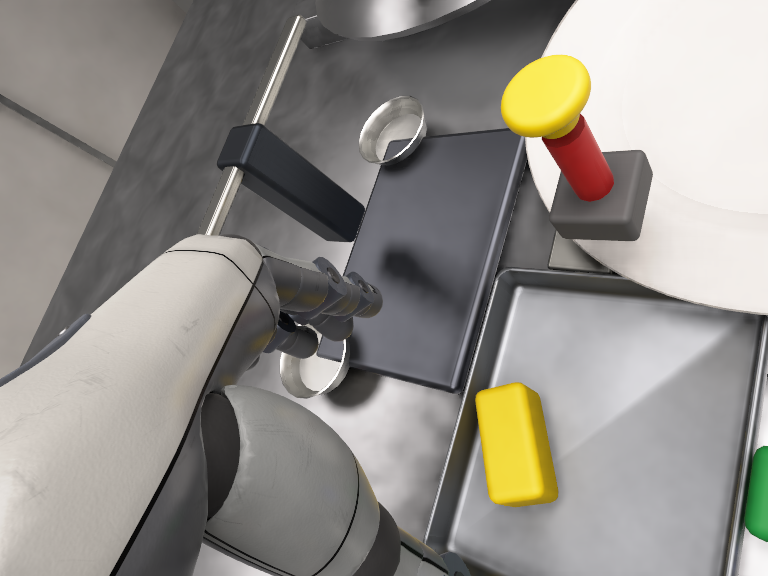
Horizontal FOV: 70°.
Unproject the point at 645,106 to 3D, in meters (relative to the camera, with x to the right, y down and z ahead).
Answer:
(0.143, -0.099, 0.298)

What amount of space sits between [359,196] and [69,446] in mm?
381

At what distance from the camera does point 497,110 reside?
0.39 meters

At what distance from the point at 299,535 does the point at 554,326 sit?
0.23 meters

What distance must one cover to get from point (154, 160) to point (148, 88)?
2.16 metres

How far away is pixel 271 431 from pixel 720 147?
26.8 cm

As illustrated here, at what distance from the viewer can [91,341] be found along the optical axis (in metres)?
0.09

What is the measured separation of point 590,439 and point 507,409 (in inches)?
1.71

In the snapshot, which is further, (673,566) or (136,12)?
(136,12)

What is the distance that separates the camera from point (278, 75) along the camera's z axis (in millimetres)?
311

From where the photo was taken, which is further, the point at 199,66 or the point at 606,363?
the point at 199,66

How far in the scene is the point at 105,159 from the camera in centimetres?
237.1

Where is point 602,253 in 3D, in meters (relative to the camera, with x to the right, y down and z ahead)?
(0.108, -0.017, 0.269)

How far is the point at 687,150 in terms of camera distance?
27.6 centimetres

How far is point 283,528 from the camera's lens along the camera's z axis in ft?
0.32

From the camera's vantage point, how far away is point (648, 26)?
0.31 meters

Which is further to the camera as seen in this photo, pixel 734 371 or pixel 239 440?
pixel 734 371

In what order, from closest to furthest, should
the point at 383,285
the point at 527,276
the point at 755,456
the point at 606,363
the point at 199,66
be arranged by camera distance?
the point at 755,456 → the point at 606,363 → the point at 527,276 → the point at 383,285 → the point at 199,66

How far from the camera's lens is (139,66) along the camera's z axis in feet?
8.20

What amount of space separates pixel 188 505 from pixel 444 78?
0.41 metres

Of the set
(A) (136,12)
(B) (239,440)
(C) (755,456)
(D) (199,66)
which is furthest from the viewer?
(A) (136,12)

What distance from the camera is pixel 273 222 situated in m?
0.49

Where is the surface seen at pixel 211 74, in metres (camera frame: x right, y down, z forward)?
(-0.218, -0.270, 0.691)
